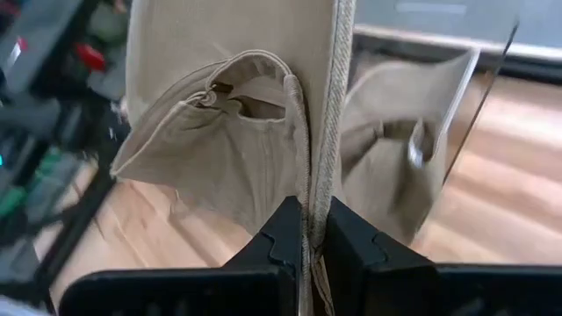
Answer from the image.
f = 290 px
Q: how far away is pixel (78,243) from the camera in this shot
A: 659 millimetres, roughly.
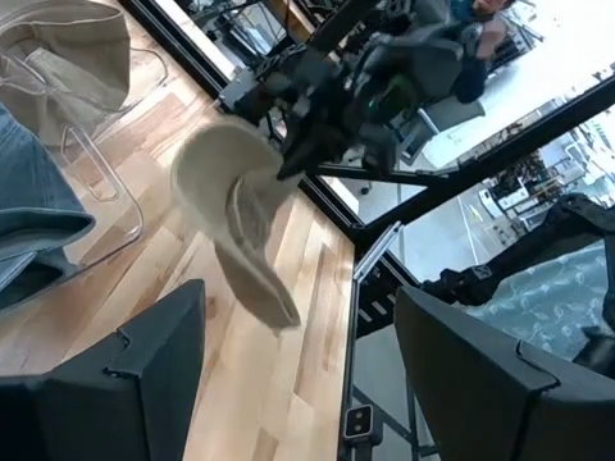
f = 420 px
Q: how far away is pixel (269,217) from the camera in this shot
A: 518 millimetres, roughly.
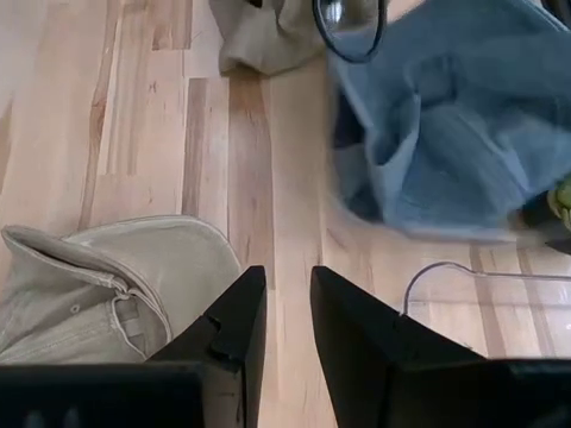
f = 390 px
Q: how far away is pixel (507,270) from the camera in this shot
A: 359 millimetres, roughly.
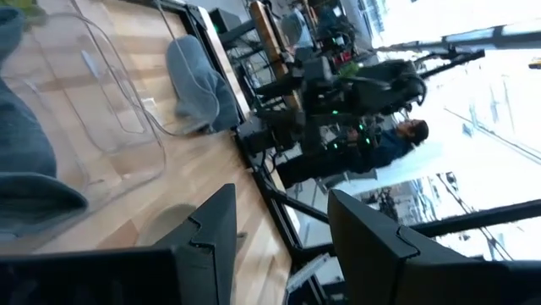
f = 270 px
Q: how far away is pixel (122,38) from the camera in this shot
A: 461 millimetres, roughly.
